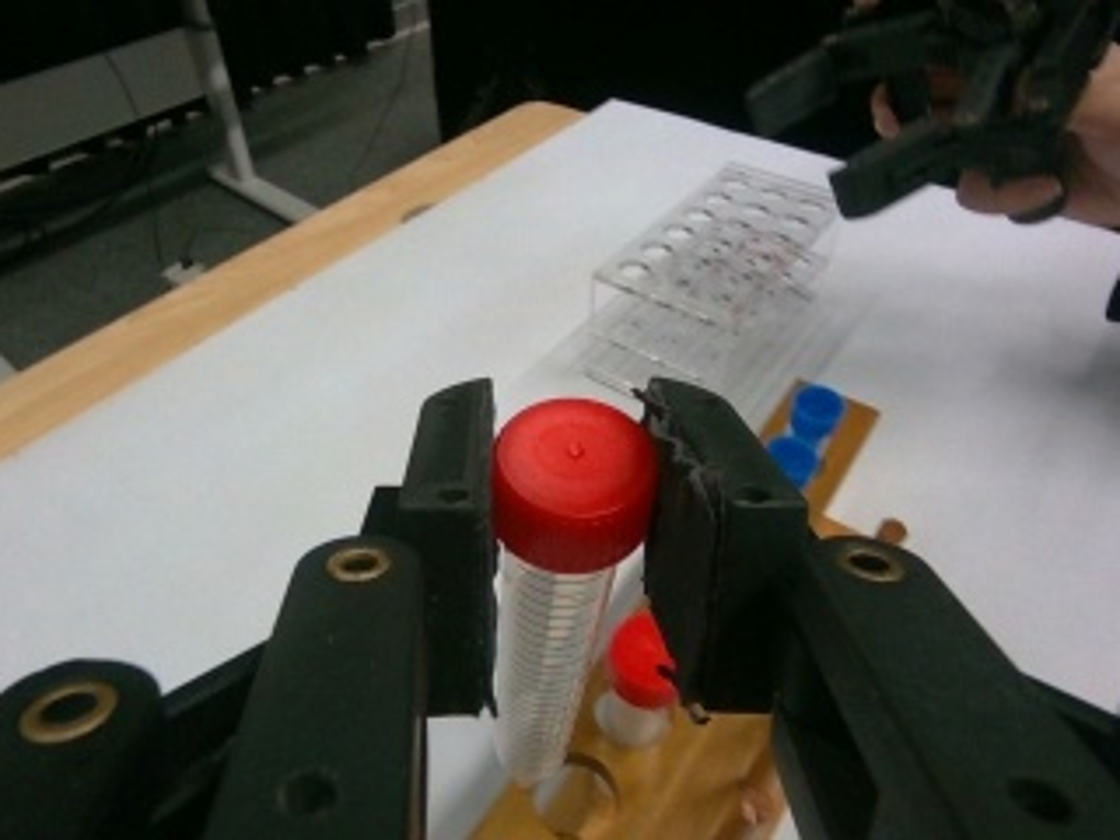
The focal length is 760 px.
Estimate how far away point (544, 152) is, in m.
0.668
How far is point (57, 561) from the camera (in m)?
0.368
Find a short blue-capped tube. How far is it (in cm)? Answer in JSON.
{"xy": [803, 453], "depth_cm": 23.9}
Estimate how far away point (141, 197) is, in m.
1.957
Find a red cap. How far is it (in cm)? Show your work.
Position in the image: (572, 460)
Endpoints: (575, 400), (575, 572)
Span in pixels = 572 - 400 = 172 px
Physical span ≈ 2.1 cm
Distance = focal length * physical span / span in pixels = 760 * 2.1 / 172 = 9.3 cm
